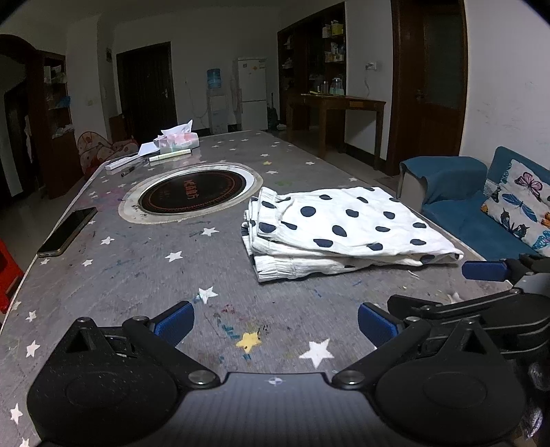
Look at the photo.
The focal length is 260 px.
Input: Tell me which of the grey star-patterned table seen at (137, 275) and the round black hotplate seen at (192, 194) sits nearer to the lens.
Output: grey star-patterned table
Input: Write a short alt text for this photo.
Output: A black two-fingered gripper with blue tips faces a folded spotted cloth on a star-patterned table in a living space.
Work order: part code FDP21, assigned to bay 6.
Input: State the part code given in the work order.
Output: The part code is FDP21.
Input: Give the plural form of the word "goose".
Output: The plural of "goose" is "geese".
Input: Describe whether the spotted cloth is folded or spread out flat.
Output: The spotted cloth is loosely folded into a pile.
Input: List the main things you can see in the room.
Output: Table, spotted cloth, phone, tissues, blue sofa, patterned cushion, water dispenser, fridge, wooden desk, doors, gripper
